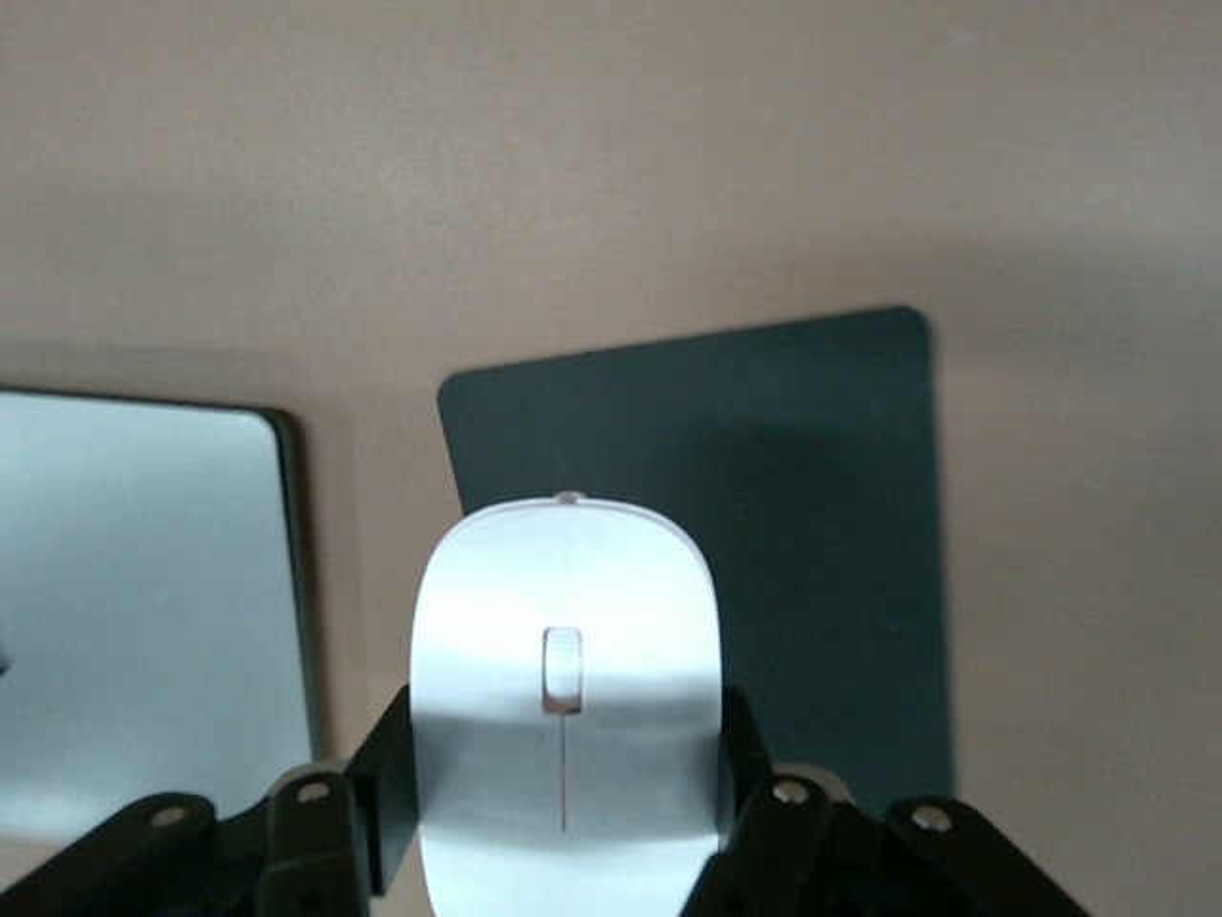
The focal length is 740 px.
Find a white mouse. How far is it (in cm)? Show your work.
Location: (566, 644)
Edges: (411, 705), (718, 705)
Size in the image = 718 - 411 = 307 px
Actual size: about 5.5 cm
Depth = focal length * actual size / size in the image = 740 * 5.5 / 307 = 13.3 cm
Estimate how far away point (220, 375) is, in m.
0.27
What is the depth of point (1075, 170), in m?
0.21
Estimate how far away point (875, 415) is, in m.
0.23
